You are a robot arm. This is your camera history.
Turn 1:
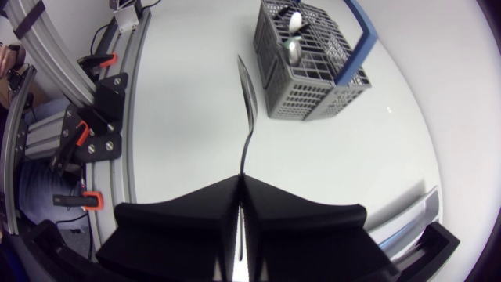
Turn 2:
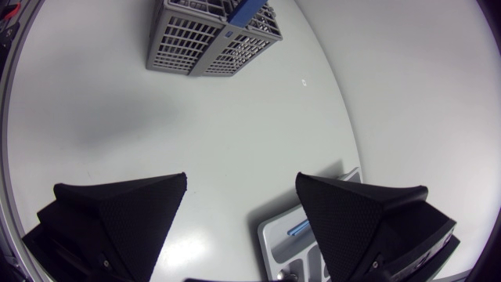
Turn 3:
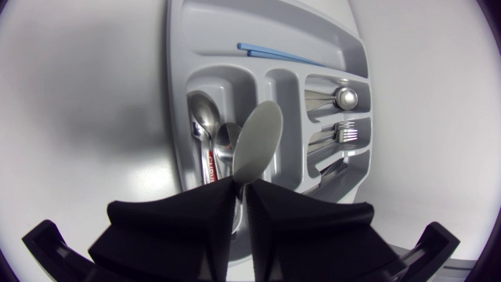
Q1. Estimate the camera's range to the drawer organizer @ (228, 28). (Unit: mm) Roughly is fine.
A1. 165

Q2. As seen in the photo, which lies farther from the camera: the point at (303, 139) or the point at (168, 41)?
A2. point at (303, 139)

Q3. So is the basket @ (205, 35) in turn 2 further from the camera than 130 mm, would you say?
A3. yes

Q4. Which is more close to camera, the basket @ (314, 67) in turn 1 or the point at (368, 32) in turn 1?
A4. point at (368, 32) in turn 1

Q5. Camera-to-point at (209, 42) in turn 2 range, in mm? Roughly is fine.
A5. 181

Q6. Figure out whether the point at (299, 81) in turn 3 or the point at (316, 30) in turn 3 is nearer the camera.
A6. point at (299, 81) in turn 3

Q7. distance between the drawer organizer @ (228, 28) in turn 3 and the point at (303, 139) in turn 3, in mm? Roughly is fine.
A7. 142

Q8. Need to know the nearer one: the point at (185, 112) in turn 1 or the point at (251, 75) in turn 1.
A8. point at (185, 112) in turn 1

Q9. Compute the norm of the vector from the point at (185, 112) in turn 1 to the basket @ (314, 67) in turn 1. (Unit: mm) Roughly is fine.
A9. 215

